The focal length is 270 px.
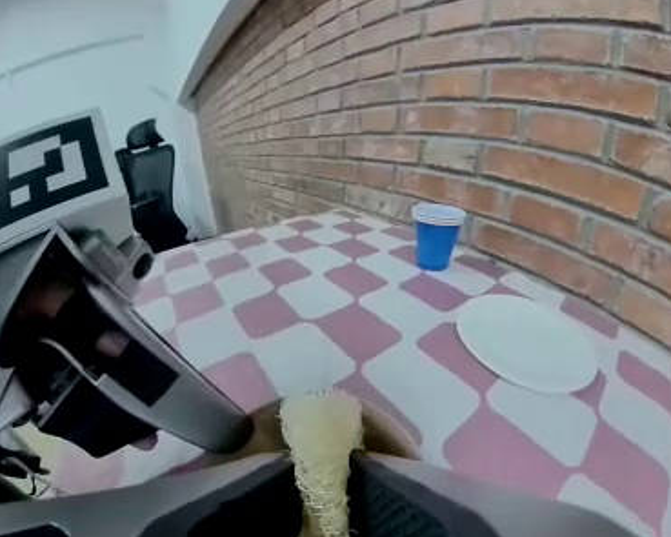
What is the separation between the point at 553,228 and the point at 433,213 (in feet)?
0.584

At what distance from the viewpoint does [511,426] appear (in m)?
0.171

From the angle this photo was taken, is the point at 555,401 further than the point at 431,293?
No

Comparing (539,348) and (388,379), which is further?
(539,348)

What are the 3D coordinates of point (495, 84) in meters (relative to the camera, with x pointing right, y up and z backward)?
(0.239, 0.285, -0.360)

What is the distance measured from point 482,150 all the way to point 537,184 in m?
0.104

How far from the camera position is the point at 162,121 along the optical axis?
7.215ft

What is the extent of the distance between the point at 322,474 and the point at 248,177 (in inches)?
59.47

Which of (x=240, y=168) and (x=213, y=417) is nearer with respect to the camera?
(x=213, y=417)

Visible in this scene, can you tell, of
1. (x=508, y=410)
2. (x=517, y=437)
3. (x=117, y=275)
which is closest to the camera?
(x=117, y=275)

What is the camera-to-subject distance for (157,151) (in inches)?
61.83

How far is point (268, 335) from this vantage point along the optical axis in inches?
11.04

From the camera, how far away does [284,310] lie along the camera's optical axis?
0.323 m

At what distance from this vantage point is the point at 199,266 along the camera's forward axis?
0.459 meters

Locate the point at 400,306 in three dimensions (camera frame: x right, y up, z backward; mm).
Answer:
(79, -45, -323)

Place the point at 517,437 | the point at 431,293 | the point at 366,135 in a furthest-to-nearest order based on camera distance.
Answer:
the point at 366,135
the point at 431,293
the point at 517,437

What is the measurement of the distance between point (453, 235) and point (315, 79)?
2.092ft

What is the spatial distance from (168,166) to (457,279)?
182.6 centimetres

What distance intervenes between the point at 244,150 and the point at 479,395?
57.53 inches

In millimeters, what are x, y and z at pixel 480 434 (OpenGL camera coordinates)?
(111, -119, -169)

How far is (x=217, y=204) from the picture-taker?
2.268 meters

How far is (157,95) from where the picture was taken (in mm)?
2113

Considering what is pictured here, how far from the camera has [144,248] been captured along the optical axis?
15.0 cm
